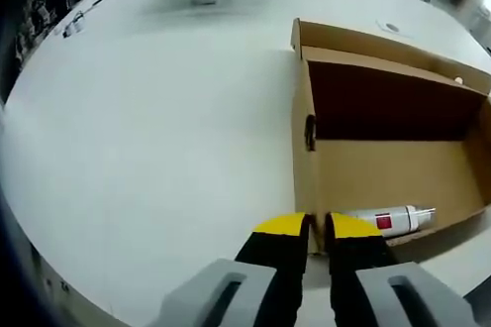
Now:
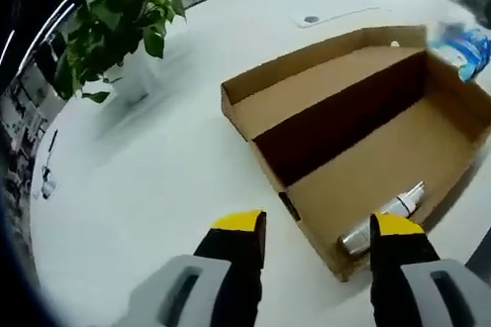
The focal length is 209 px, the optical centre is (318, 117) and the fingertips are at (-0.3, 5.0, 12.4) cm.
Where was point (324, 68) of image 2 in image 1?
[390, 63]
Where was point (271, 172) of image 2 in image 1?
[310, 95]
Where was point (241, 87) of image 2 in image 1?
[312, 34]
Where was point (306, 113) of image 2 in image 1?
[367, 73]
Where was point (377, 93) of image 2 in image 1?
[430, 105]
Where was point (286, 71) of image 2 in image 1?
[356, 47]
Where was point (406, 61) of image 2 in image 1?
[466, 93]
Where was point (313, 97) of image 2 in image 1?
[378, 67]
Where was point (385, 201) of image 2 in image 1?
[394, 204]
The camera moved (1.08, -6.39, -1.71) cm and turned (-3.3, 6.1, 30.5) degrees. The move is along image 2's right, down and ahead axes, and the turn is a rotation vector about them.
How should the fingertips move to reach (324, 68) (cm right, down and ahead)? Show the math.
Same point in image 1: (390, 63)
Lens distortion: too large to triangulate
Estimated depth ~ 33.8 cm
Right of the camera = (x - centre x) * depth / focal length = (324 - 318) * 33.8 / 209 = 1.0 cm
Down from the camera = (y - centre y) * depth / focal length = (68 - 117) * 33.8 / 209 = -7.9 cm
Offset = (right, down, depth) - fingertips = (1.0, -7.9, 33.8) - (-0.3, 5.0, 12.4) = (1.3, -12.9, 21.4) cm
Between the fingers? no
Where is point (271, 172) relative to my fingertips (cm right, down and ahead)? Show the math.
Same point in image 1: (310, 95)
Lens distortion: small
With the camera's turn undone = (310, 95) rotated by (3.3, -6.1, -30.5) degrees = (275, 96)
Disparity in y = 96 - 172 = -76 px
Pixels from centre = 96 - 117 = -21 px
Depth = (focal length * move down - pixels from centre * move ahead) / disparity = (209 * (-6.39) - (-21) * (-1.71)) / (-76) = (-1335.51 - 35.91) / (-76) = -1371.42 / (-76) = 18.0 cm
Right of the camera ~ -4.3 cm
Down from the camera ~ 5.0 cm
Offset = (right, down, depth) - fingertips = (-4.3, 5.0, 18.0) - (-0.3, 5.0, 12.4) = (-4.0, 0.0, 5.6) cm
Between the fingers? no
